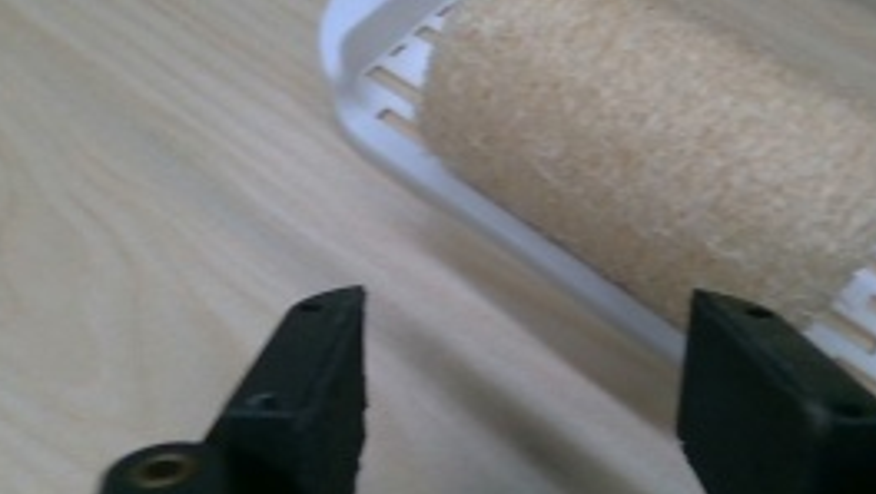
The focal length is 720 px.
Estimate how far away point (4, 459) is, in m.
0.133
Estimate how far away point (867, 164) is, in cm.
10.4
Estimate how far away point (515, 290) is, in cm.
15.1
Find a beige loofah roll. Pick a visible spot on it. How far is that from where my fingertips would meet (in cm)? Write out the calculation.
Where the fingertips would meet: at (509, 343), depth ≈ 11.2 cm
Beige loofah roll: at (715, 177), depth ≈ 11.0 cm
Ahead = object depth - fingertip depth = 11.0 - 11.2 = -0.2 cm
Right of the fingertips ≈ 3.1 cm
Down from the fingertips ≈ -2.6 cm
Distance = √(ahead² + right² + down²) = √((-0.2)² + 3.1² + (-2.6)²) = 4.1 cm
